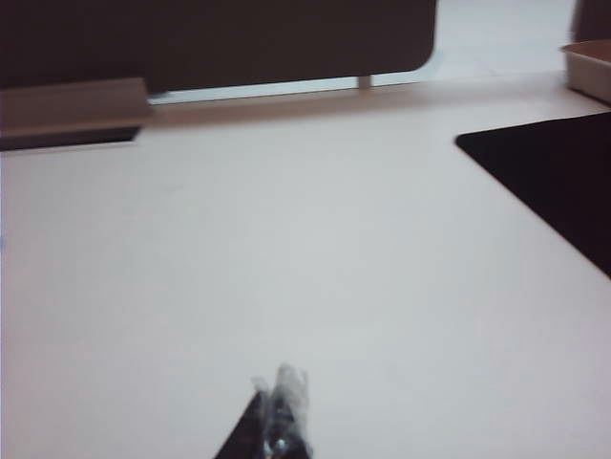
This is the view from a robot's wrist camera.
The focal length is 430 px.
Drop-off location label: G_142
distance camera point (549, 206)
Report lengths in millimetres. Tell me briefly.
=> Along the camera's viewing axis, point (549, 206) is 374 millimetres out.
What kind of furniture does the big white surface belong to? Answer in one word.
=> Table
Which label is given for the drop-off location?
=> The drop-off location label is G_142.
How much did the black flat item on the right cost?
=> I can't tell its price from the photo.
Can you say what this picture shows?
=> A mostly bare white table with a dark panel along its far edge, a black flat item at the right, and part of a gripper at the bottom.
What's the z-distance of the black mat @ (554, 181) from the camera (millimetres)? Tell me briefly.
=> The distance from the camera to the black mat @ (554, 181) is 406 millimetres.
